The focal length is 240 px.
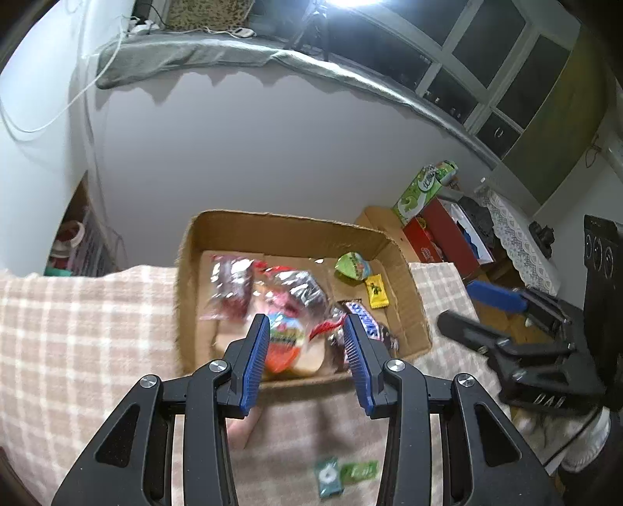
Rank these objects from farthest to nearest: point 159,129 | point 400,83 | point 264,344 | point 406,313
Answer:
point 400,83 → point 159,129 → point 406,313 → point 264,344

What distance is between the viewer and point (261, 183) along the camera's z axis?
2.210 ft

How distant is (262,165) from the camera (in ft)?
2.040

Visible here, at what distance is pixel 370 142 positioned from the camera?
0.644 meters

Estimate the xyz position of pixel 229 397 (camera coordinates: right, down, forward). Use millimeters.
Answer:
(-25, 45, 66)

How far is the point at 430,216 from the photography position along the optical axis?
797mm

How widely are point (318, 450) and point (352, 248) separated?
9.94 inches

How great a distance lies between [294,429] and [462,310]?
1.204 ft

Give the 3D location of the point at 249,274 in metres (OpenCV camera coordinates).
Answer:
(-0.049, 0.014, 0.198)

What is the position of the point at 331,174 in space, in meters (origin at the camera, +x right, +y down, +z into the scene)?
(0.076, -0.265, 0.717)

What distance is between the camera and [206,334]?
21.5 centimetres

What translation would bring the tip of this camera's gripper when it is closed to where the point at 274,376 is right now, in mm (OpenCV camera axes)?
(-27, 66, 56)

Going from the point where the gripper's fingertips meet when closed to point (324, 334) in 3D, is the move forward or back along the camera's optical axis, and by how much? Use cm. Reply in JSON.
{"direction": "forward", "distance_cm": 9.6}

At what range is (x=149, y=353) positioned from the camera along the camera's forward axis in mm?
184

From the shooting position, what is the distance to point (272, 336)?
0.179 m

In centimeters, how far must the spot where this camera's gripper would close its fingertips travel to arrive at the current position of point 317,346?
9.9

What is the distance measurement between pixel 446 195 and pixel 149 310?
3.175 ft

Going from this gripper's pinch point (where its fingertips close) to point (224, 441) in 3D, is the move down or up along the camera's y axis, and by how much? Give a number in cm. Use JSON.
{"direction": "down", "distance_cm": 1.6}

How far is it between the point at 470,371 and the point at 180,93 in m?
0.785

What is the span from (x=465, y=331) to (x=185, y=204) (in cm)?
73.2

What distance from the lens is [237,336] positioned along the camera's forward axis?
0.193 m

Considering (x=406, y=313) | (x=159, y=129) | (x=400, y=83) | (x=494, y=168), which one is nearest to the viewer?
(x=406, y=313)

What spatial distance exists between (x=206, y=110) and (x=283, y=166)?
276 mm

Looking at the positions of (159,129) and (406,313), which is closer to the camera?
(406,313)

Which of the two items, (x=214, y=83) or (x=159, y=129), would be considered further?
(x=159, y=129)

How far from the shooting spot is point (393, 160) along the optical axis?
0.722 m

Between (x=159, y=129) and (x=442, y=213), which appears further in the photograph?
(x=442, y=213)
